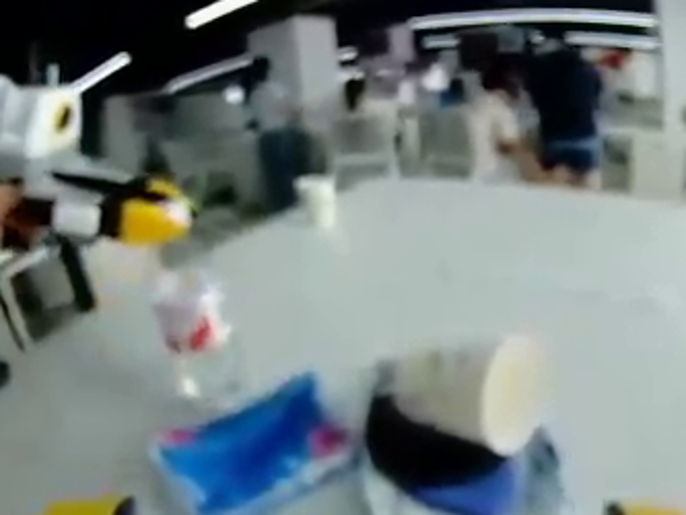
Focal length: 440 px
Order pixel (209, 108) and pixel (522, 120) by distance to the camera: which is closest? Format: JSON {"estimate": "pixel (522, 120)"}
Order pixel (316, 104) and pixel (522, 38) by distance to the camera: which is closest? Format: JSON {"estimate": "pixel (522, 38)"}
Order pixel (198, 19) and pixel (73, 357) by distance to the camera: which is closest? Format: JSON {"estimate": "pixel (73, 357)"}
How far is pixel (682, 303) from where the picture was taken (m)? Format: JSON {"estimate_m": 0.4}
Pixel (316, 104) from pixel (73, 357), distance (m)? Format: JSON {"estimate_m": 5.1}
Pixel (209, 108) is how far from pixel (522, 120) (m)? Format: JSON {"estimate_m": 3.9}
